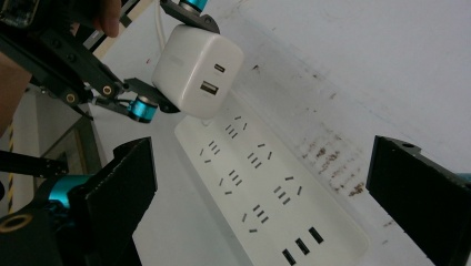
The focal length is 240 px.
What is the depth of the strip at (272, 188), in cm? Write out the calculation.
True size ≈ 8.6 cm
Edges: (230, 227), (301, 163)
Size in pixels = sqrt((301 - 230)^2 + (227 - 163)^2) = 96 px
Distance from the camera = focal length * true size / size in pixels = 240 * 8.6 / 96 = 21.5 cm
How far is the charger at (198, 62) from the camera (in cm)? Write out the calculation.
True size ≈ 4.3 cm
Edges: (177, 106), (214, 33)
Size in pixels = sqrt((214 - 177)^2 + (106 - 33)^2) = 82 px
Distance from the camera = focal length * true size / size in pixels = 240 * 4.3 / 82 = 12.6 cm
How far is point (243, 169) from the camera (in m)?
0.232
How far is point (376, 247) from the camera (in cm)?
18.9
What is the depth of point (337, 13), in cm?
27.6
